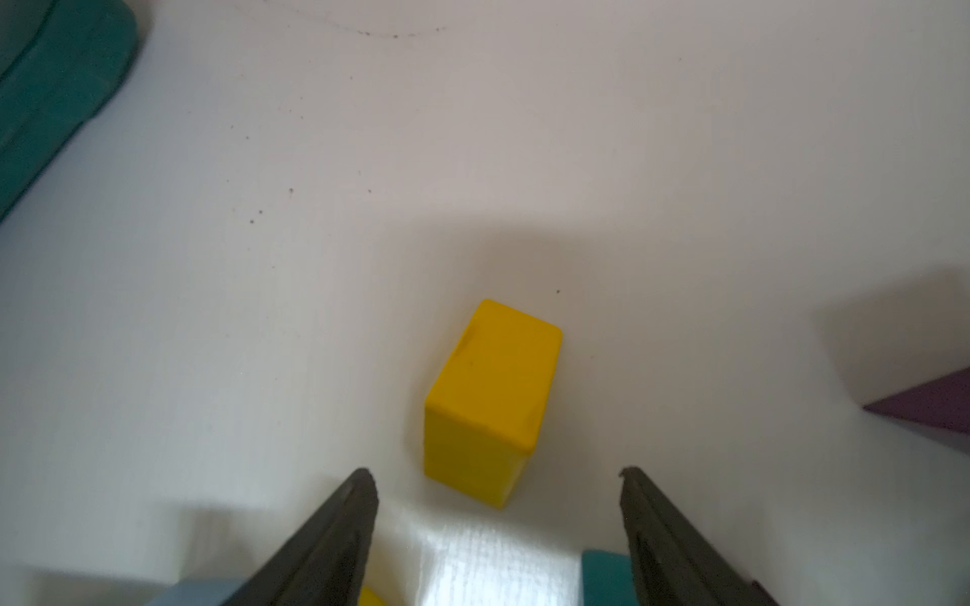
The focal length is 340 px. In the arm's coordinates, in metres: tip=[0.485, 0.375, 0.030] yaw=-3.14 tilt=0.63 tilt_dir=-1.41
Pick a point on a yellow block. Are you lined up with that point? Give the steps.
Yellow block: pixel (491, 398)
Where the gripper would land if lowered straight down: (496, 484)
Offset right in the picture: about 0.000 m
Offset up in the picture: about 0.025 m
Picture right, in the arm's axes = (cos(yaw), sin(yaw)) = (cos(-3.14), sin(-3.14)) = (-1.000, -0.002)
Picture up, in the arm's axes = (-sin(yaw), cos(yaw)) = (0.002, -1.000)
Move = offset right * picture right + offset up * picture up = 0.000 * (-1.000, -0.002) + 0.025 * (0.002, -1.000) = (0.000, -0.025) m
Target = tip + move = (0.485, 0.375) + (0.000, -0.025) = (0.485, 0.350) m
Distance to move = sqrt(0.000^2 + (-0.025)^2) = 0.025 m
Lined up (within 0.02 m)? 0.025 >= 0.02, so no
